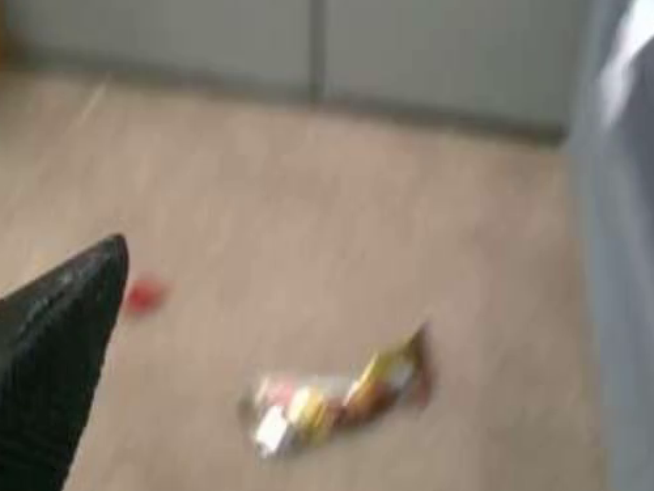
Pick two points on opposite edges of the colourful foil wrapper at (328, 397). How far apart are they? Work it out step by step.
Physical size ≈ 21.6 cm
Endpoints: (246, 422), (431, 367)
Size in the image = √((431 - 246)² + (422 - 367)²) = 193 px
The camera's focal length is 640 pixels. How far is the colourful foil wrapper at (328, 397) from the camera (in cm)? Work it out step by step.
Distance from the camera = focal length × physical size / size in the image = 640 × 21.6 / 193 = 71.6 cm
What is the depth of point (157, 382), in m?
0.727
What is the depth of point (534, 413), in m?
0.720
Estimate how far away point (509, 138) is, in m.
1.107
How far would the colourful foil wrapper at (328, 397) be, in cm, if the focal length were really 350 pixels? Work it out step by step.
Distance from the camera = focal length × physical size / size in the image = 350 × 21.6 / 193 = 39.2 cm
